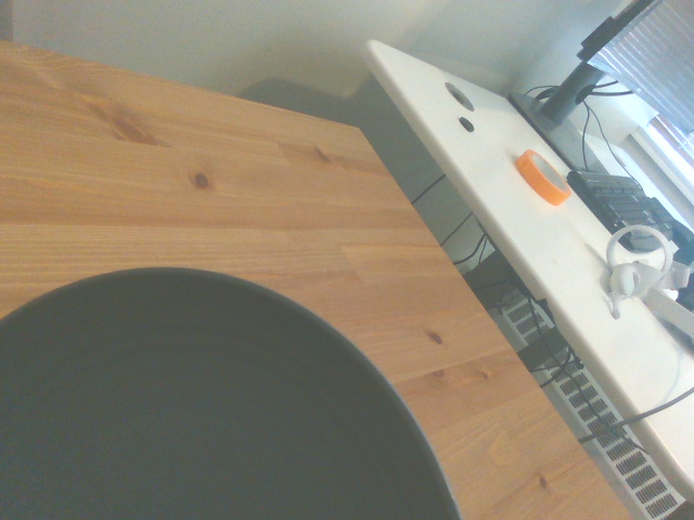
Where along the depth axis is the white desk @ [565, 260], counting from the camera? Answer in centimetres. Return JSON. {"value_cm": 95.7}
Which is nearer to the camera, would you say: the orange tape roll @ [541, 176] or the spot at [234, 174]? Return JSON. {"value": "spot at [234, 174]"}
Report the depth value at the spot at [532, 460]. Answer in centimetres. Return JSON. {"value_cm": 56.3}
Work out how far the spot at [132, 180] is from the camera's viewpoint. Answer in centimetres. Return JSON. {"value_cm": 45.9}
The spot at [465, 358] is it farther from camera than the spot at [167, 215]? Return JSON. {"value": true}
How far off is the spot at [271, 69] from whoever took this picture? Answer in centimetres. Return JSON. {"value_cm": 111.1}
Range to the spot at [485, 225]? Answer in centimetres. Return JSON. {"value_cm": 88.0}
